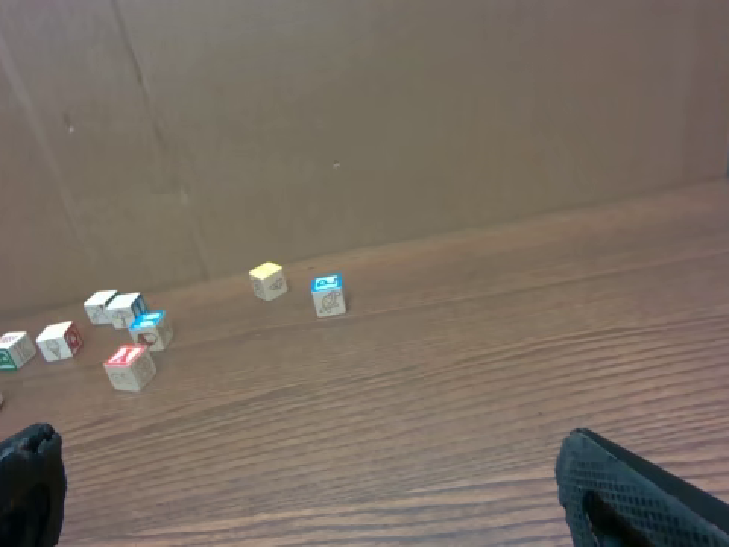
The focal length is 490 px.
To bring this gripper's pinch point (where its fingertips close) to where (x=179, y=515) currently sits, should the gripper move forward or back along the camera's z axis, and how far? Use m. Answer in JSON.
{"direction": "forward", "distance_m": 0.212}

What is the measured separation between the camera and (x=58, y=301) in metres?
0.635

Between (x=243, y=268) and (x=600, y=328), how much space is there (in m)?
0.417

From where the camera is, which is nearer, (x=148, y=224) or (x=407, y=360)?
(x=407, y=360)

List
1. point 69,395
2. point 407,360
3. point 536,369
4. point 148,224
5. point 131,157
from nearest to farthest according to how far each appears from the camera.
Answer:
point 536,369 → point 407,360 → point 69,395 → point 131,157 → point 148,224

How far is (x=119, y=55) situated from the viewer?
510 millimetres

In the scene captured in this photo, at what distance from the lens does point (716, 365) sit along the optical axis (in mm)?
358

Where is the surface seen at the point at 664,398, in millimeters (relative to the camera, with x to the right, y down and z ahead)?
(195, 82, 338)

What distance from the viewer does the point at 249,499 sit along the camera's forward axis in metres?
0.312

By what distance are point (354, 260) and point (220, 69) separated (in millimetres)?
268

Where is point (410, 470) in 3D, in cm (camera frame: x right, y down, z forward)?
(2.9, 12.4, 31.5)

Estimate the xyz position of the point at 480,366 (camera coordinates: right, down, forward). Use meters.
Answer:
(0.089, 0.073, 0.393)

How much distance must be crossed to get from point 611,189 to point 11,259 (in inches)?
30.59

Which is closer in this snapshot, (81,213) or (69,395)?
(69,395)

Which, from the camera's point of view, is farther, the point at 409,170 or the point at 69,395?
the point at 409,170

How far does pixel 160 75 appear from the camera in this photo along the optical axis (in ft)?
1.719

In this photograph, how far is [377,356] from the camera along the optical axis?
0.428 m

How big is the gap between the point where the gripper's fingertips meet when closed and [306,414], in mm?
293

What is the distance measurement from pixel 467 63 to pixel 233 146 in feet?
0.927

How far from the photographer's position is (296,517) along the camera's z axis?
0.295 metres

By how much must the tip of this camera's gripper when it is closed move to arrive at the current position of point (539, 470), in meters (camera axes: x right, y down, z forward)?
(0.112, 0.082, 0.207)

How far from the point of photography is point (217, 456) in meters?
0.348

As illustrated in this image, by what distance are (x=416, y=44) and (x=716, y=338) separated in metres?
0.396

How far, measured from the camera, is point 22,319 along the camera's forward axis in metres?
0.626

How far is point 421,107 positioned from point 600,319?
0.305m

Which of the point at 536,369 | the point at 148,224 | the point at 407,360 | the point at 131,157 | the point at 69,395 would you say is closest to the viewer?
the point at 536,369

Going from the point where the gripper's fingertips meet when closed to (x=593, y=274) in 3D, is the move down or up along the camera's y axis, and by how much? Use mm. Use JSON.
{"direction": "up", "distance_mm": 34}
